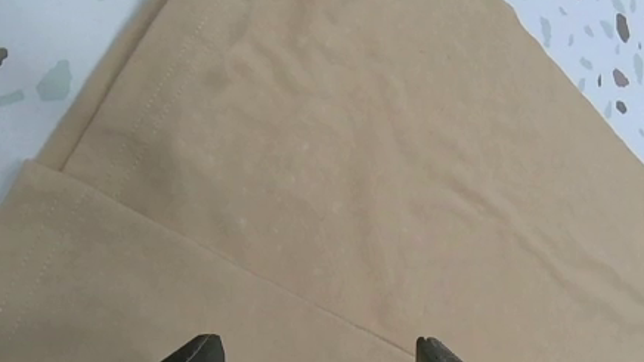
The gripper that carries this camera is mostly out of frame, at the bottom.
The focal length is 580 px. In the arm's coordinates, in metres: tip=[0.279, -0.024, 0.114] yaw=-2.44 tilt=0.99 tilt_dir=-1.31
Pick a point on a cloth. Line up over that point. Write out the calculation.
Cloth: pixel (334, 164)
Going straight down, the gripper lands at: (183, 312)
Error right in the image: about 0.072 m
Error up in the image: about 0.068 m
Image right, in the arm's axes = (cos(yaw), sin(yaw)) = (cos(-2.44), sin(-2.44)) = (-0.764, -0.645)
Image up, in the arm's axes = (-sin(yaw), cos(yaw)) = (0.645, -0.764)
Move = error right * image right + error up * image up = 0.072 * (-0.764, -0.645) + 0.068 * (0.645, -0.764) = (-0.011, -0.098) m
Goal = tip + move = (0.279, -0.024) + (-0.011, -0.098) = (0.268, -0.122) m
Length of the move = sqrt((-0.011)^2 + (-0.098)^2) = 0.099 m
Lined up already (within 0.02 m)? 0.099 >= 0.02, so no
